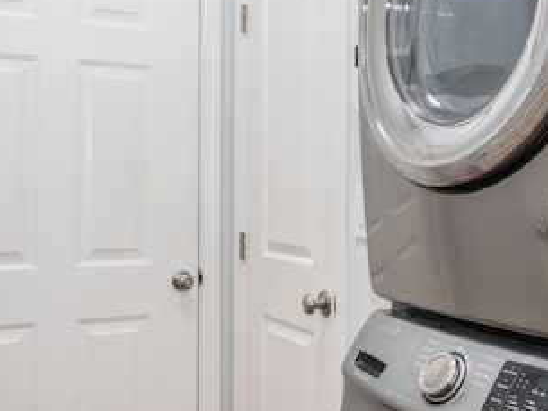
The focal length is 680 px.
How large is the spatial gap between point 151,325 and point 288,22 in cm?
109

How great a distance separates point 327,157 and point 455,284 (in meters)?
0.78

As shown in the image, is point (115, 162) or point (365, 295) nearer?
point (365, 295)

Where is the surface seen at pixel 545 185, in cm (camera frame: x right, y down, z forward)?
(35, -3, 87)

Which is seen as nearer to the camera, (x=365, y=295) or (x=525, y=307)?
(x=525, y=307)

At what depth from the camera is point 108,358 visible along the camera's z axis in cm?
226

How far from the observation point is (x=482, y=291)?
989 millimetres

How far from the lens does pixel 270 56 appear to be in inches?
82.6

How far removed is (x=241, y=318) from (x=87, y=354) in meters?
0.51

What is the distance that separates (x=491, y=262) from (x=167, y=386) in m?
1.61

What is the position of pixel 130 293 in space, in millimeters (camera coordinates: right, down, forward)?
(-470, 288, 2276)

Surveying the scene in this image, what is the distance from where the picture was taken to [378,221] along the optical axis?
4.07 ft

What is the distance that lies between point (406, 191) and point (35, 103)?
1.42 metres

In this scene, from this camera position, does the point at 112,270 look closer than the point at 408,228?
No

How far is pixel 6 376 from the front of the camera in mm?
2140

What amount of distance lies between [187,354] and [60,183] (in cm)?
71

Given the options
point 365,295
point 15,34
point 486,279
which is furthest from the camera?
point 15,34

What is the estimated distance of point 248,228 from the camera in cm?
224

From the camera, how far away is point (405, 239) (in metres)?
1.17

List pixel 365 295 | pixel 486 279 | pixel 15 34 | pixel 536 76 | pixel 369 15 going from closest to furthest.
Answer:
pixel 536 76, pixel 486 279, pixel 369 15, pixel 365 295, pixel 15 34

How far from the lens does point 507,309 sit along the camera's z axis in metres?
0.94

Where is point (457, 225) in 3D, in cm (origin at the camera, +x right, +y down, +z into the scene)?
(28, 3, 103)

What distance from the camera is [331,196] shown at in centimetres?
176
